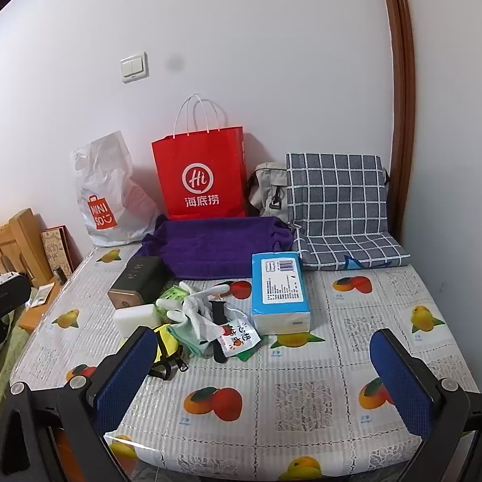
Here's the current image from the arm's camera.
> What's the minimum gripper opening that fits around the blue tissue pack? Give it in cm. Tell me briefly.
Looks like 8.8 cm.
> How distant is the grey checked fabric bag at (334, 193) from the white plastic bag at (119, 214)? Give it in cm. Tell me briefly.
Somewhere around 56.5 cm.
